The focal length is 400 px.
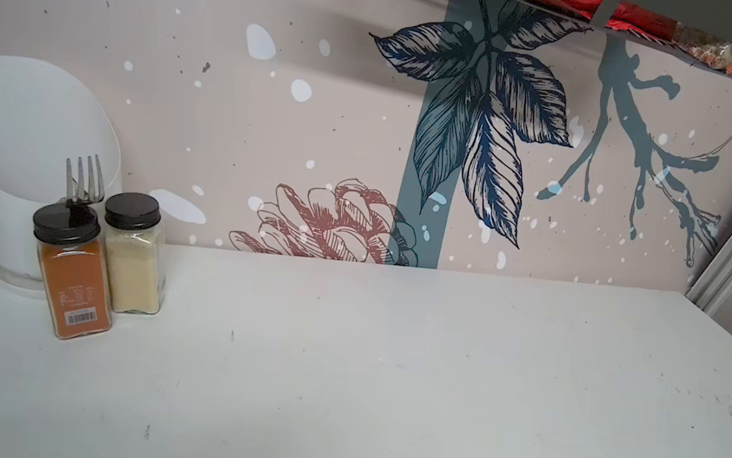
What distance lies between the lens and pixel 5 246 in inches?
14.58

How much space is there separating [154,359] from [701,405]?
2.129 ft

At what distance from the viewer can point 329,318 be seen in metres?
0.470

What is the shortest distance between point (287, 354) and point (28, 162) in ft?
0.959

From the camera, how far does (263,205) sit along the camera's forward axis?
0.530m

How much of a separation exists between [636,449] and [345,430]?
31.7 cm

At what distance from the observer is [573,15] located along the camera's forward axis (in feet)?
1.121

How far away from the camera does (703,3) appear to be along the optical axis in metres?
0.337

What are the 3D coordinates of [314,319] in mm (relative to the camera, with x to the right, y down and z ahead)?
(-60, 99, 464)

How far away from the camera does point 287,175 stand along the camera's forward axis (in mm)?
521

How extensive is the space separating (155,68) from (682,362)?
0.774 metres

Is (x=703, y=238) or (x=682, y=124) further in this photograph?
(x=703, y=238)

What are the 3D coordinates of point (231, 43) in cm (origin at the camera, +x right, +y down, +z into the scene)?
(-14.0, -17.9, 44.4)

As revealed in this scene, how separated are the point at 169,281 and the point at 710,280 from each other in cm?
94.6

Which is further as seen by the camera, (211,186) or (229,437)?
(211,186)

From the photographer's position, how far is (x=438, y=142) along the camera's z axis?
1.795 feet

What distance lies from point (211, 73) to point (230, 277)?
213 millimetres

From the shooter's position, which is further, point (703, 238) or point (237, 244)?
point (703, 238)

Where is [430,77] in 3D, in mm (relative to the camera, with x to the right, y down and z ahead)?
(79, -170, 506)

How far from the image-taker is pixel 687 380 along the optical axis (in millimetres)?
528

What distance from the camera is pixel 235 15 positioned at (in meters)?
0.434

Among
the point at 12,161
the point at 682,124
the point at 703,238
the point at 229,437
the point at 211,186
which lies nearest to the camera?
the point at 229,437

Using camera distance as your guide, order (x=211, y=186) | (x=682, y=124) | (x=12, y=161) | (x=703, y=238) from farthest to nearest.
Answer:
1. (x=703, y=238)
2. (x=682, y=124)
3. (x=211, y=186)
4. (x=12, y=161)
